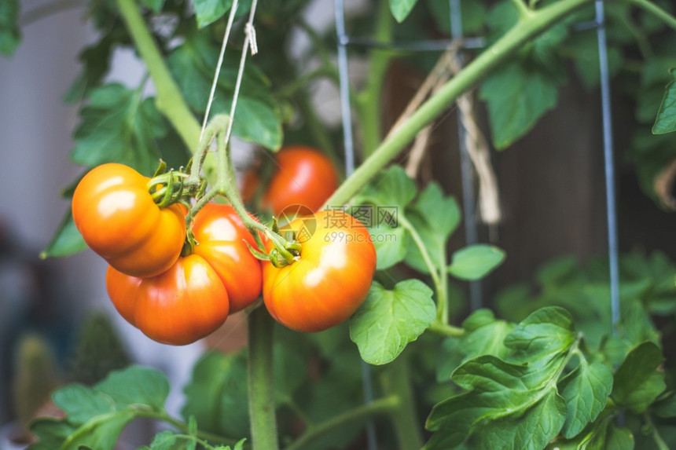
From the viewpoint of this photo, the hanging twine located at column 471, row 135 is 72.5cm away.
Seen from the camera, of the serrated tomato leaf located at column 251, row 94 and the ripe red tomato located at column 171, row 300 the further one is the serrated tomato leaf.
Measured from the camera, the tomato cluster located at column 223, row 253 is 51.2cm away.
The distance from the camera to the spot at pixel column 244, row 294 is 52.0cm.
A string stretched from the ripe red tomato located at column 171, row 300 to the spot at pixel column 244, row 294 would measure 4.2cm.
Of the spot at pixel column 364, row 330 and the spot at pixel column 152, row 386, the one farther from the camera is the spot at pixel column 152, row 386.
The camera is separated from the spot at pixel column 185, row 77 by 65.3cm.
